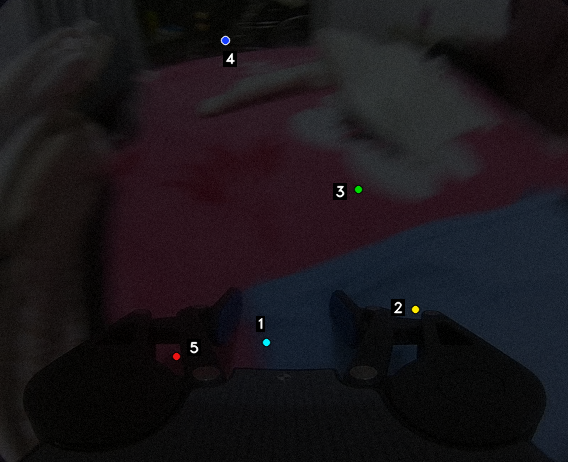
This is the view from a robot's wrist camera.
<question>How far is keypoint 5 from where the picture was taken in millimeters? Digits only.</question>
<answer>130</answer>
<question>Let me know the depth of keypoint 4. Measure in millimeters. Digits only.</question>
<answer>1574</answer>
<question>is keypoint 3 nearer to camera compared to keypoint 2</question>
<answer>no</answer>
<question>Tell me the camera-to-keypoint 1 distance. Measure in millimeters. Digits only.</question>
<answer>142</answer>
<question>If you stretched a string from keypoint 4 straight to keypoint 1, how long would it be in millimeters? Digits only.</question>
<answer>2131</answer>
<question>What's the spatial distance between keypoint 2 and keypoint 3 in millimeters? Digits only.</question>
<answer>129</answer>
